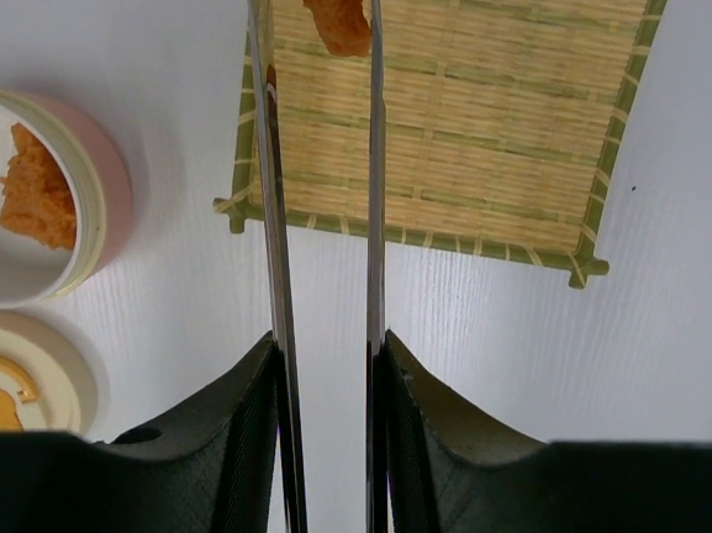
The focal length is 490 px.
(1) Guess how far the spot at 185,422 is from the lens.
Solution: 3.0 inches
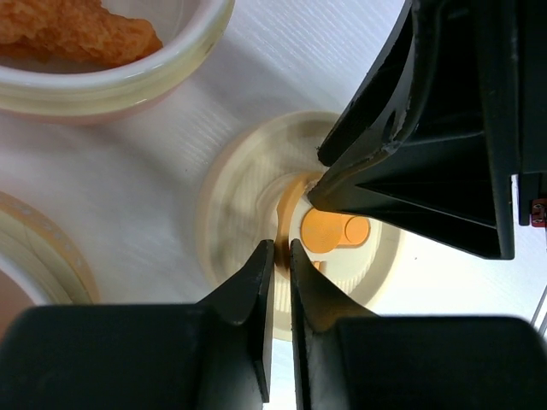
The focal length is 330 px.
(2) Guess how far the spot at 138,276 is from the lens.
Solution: 5.8 inches
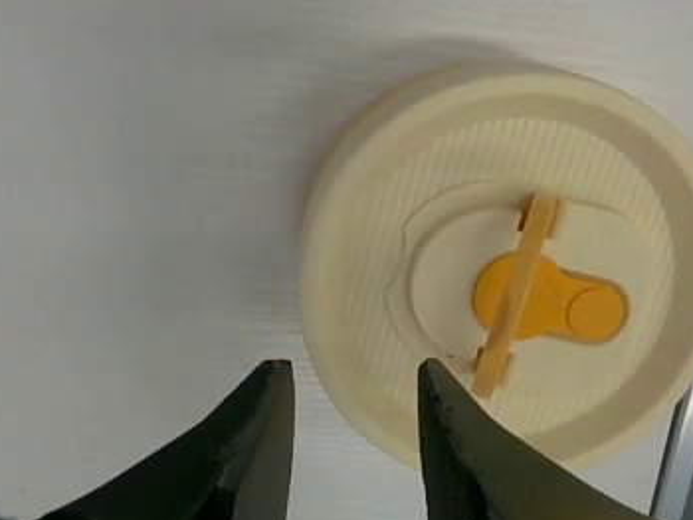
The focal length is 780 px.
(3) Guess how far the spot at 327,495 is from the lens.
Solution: 11.6 inches
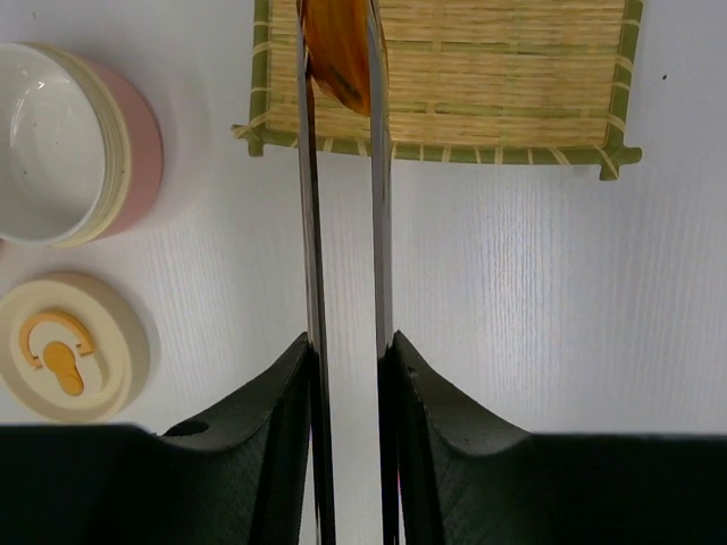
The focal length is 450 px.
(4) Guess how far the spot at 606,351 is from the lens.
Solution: 11.1 inches
